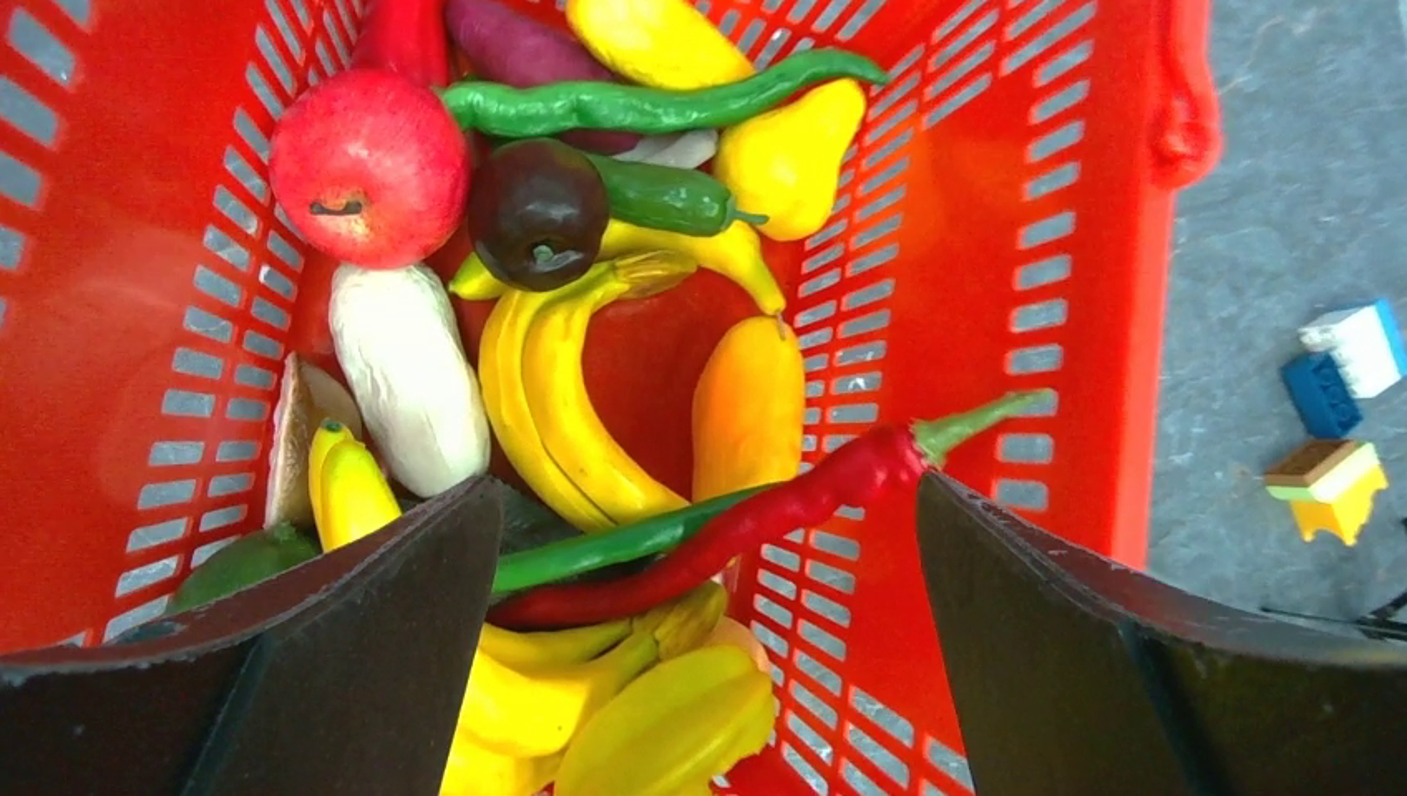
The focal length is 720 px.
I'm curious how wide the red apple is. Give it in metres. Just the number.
0.075
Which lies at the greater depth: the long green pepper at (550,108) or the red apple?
long green pepper
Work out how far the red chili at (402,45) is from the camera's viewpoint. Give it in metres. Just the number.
0.332
